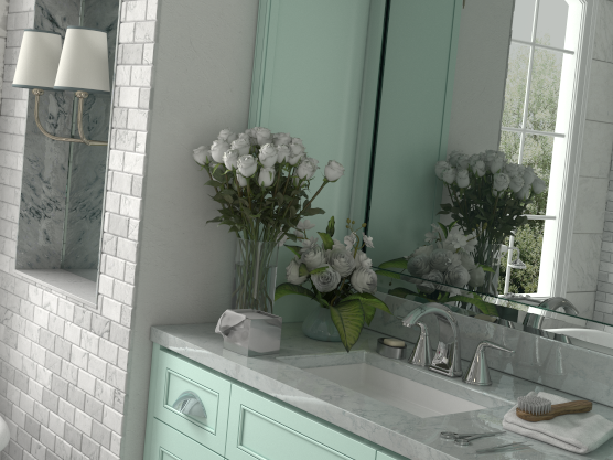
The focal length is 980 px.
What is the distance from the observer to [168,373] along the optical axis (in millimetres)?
2967

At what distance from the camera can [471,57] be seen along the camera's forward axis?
298cm

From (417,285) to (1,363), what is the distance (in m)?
1.72

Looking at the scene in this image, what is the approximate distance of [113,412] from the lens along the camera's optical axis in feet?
10.1

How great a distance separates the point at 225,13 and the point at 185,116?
0.35m

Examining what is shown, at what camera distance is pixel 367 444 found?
7.44 ft

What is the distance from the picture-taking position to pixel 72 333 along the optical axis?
3322 mm

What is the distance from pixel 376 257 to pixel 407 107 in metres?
0.52

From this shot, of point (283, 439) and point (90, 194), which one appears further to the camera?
point (90, 194)

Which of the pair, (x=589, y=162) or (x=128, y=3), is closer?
(x=589, y=162)

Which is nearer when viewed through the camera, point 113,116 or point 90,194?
point 113,116

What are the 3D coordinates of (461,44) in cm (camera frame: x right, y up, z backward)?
(48, 58, -301)

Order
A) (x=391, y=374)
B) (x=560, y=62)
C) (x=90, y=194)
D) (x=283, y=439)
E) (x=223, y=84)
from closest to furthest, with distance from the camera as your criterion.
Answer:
(x=283, y=439) < (x=560, y=62) < (x=391, y=374) < (x=223, y=84) < (x=90, y=194)

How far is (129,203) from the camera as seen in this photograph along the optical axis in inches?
119

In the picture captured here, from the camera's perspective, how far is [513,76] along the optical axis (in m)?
2.84

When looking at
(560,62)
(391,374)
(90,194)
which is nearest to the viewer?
(560,62)

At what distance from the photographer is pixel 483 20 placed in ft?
9.64

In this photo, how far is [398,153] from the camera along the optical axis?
3226 mm

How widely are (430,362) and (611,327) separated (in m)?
0.54

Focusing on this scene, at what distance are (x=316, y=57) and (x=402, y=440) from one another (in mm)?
1498

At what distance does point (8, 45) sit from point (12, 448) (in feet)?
5.08

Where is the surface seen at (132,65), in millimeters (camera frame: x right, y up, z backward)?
(-539, 510, -3025)

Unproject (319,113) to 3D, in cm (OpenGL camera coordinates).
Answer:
(4, 39, -326)
